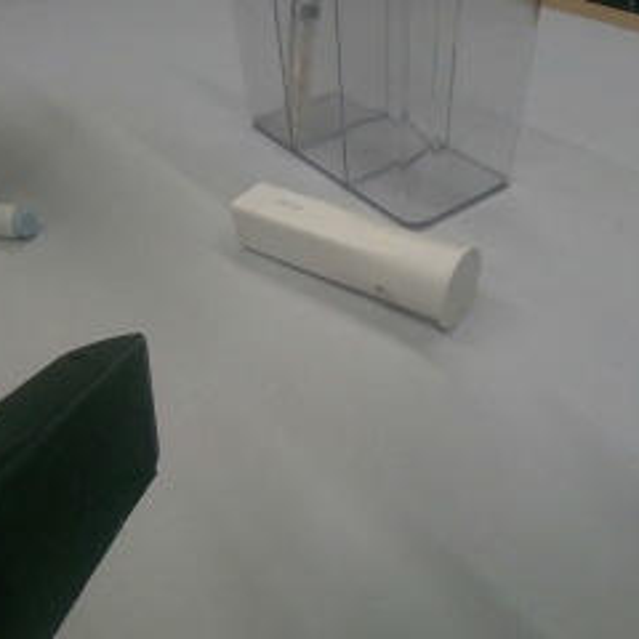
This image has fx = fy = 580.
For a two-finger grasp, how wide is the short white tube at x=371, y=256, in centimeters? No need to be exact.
2 centimeters

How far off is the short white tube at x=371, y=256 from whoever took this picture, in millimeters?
Somewhere near 182 millimeters.

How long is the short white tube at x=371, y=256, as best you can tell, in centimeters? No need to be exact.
9 centimeters end to end.

